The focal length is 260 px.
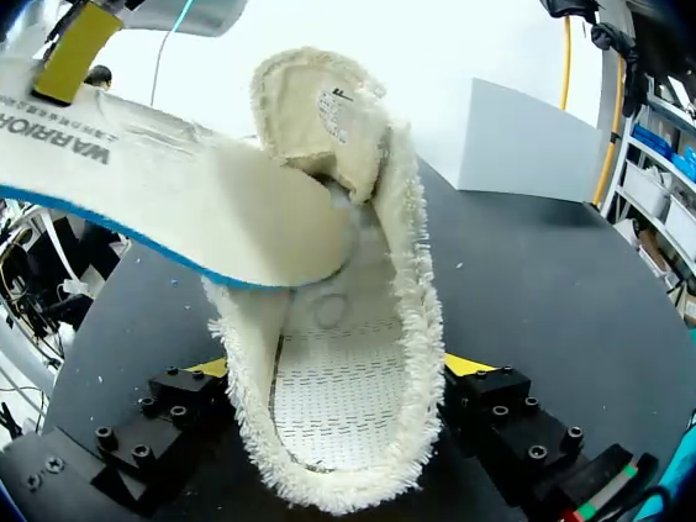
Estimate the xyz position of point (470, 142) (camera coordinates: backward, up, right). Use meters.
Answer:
(-0.255, 0.137, 0.142)

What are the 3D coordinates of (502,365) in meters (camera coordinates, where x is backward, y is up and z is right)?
(-0.118, -0.058, 0.086)

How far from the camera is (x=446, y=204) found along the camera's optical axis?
26.2 centimetres

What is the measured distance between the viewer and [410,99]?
0.384 m

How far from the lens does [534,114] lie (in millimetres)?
224

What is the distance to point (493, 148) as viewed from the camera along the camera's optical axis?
0.259 metres

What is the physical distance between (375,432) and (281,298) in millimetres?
81

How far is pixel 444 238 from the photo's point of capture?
0.212 metres

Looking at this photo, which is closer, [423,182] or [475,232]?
[475,232]

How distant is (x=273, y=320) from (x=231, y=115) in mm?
1179

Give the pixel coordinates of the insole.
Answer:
(157,207)

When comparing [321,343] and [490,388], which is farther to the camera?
[321,343]

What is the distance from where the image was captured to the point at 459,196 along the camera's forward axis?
279 mm

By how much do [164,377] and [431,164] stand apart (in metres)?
0.385

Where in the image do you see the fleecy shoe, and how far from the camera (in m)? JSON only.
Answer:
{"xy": [359, 404], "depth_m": 0.094}

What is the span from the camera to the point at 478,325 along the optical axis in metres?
0.141

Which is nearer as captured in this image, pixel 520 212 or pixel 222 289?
pixel 222 289

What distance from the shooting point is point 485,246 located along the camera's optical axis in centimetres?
20.5

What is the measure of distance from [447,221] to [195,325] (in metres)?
0.225
